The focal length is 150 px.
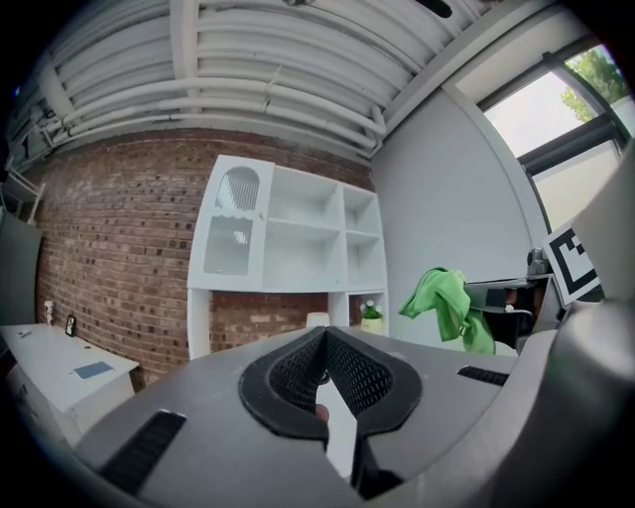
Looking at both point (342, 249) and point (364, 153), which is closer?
point (342, 249)

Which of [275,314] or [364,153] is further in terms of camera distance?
[364,153]

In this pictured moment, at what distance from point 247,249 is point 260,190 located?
28.8cm

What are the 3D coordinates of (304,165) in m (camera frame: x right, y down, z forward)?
(-0.131, -0.747, 1.162)

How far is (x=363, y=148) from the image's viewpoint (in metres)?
1.267

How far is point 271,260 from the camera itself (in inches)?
34.04

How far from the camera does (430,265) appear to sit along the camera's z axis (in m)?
0.893

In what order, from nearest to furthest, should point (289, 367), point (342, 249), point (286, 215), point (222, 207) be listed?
point (289, 367)
point (222, 207)
point (342, 249)
point (286, 215)

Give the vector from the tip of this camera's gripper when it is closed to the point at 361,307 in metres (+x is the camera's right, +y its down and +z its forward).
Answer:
(0.231, 0.253, 0.698)

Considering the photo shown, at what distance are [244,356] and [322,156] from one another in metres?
1.542

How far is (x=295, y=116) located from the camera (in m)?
0.897

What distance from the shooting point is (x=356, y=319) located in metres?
1.054

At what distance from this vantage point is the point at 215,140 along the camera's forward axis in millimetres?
897

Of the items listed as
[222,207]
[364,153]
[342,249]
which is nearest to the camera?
[222,207]

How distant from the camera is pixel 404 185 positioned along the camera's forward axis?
1108 millimetres

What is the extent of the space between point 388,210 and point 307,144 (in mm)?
981

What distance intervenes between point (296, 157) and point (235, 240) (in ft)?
3.187

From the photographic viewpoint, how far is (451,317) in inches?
5.41

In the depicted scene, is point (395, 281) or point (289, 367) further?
point (395, 281)

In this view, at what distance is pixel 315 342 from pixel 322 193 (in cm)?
98.6

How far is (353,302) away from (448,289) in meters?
0.985

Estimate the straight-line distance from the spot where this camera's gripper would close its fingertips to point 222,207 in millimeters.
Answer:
683

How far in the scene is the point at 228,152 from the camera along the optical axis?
928mm

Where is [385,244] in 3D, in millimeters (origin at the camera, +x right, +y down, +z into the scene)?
(596, -78, 1291)

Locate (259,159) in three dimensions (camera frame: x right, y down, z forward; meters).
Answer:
(-0.470, -0.736, 1.016)

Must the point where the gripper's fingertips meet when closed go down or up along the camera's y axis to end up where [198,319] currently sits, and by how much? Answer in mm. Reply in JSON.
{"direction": "down", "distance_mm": 244}

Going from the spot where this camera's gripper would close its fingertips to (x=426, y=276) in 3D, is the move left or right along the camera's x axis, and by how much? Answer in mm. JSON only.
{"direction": "right", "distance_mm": 167}
